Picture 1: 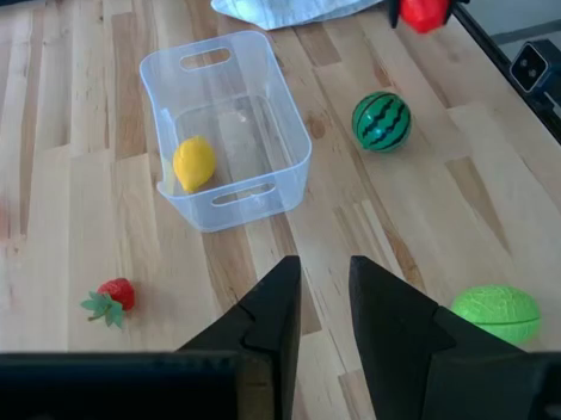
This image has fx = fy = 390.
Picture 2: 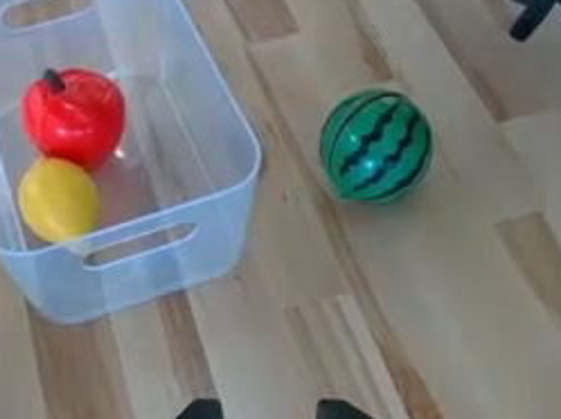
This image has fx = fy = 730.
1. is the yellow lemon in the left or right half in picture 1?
Left.
